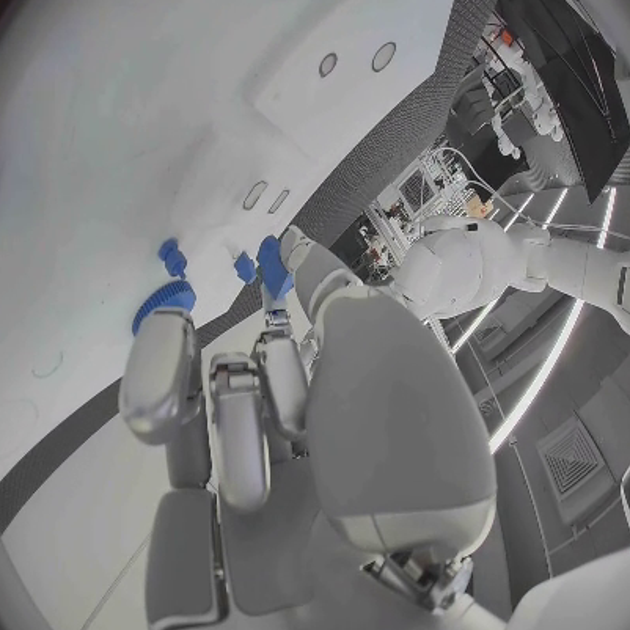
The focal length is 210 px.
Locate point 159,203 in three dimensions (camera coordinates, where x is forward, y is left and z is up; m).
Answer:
(0.093, 0.084, 0.049)

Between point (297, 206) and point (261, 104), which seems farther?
point (297, 206)

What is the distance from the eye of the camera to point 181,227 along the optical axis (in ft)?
0.396

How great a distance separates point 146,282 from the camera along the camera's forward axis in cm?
12.5

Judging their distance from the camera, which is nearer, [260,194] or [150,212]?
[150,212]

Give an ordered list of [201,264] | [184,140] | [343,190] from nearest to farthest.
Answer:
1. [184,140]
2. [201,264]
3. [343,190]

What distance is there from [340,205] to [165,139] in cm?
36.0

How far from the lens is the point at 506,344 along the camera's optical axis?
2870 millimetres

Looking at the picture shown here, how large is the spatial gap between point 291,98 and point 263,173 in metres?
0.053

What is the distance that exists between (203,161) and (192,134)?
1.8 centimetres

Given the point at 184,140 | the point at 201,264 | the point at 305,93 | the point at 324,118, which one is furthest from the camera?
the point at 201,264

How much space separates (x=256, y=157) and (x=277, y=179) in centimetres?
3.9

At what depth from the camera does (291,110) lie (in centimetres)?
10.8

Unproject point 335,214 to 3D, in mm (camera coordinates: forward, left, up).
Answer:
(427, -41, 169)

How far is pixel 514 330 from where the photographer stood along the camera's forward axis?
276.9 centimetres

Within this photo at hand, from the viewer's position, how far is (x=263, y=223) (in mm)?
209

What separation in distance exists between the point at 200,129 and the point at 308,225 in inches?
11.23

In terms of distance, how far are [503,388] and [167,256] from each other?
11.940 feet

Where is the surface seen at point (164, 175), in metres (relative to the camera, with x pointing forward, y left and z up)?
(0.083, 0.075, 0.056)

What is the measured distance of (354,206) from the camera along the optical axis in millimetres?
483

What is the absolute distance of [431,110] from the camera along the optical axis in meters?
0.285

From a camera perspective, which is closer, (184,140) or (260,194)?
(184,140)

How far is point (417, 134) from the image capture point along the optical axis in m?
0.341
